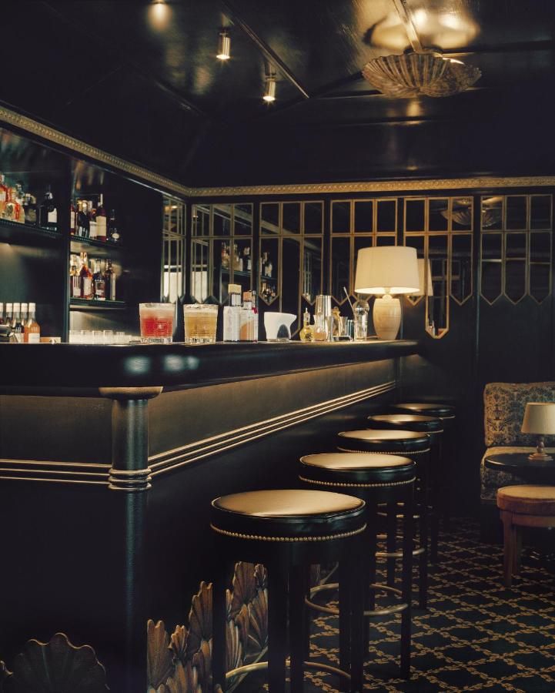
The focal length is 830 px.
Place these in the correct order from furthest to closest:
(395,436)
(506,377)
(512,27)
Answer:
(506,377), (512,27), (395,436)

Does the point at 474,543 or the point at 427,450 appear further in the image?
the point at 474,543

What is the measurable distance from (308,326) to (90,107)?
6.95 feet

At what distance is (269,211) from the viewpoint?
6766mm

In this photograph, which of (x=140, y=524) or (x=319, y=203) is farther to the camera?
(x=319, y=203)

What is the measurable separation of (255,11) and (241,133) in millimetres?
2211

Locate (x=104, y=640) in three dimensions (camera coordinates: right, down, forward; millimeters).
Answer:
(-409, 693, 1947)

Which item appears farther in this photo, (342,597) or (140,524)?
(342,597)

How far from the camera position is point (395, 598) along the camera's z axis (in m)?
3.96

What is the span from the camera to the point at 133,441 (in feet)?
6.35

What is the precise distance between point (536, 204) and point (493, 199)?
321 mm

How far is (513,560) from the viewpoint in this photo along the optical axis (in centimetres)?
429

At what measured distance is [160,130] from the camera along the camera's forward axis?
6059 millimetres

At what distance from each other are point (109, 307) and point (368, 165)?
7.44ft

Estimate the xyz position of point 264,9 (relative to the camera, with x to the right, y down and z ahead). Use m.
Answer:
(-0.07, -1.79, 4.39)

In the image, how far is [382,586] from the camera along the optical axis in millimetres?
3348

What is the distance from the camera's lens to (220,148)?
21.9 ft

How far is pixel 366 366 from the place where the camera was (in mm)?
5137

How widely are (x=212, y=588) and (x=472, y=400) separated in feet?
14.5

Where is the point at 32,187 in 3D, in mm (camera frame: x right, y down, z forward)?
(-1544, -1002, 5203)

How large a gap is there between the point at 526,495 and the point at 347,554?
7.83 feet

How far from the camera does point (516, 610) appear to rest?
385cm

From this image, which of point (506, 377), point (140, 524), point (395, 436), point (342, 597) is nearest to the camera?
point (140, 524)
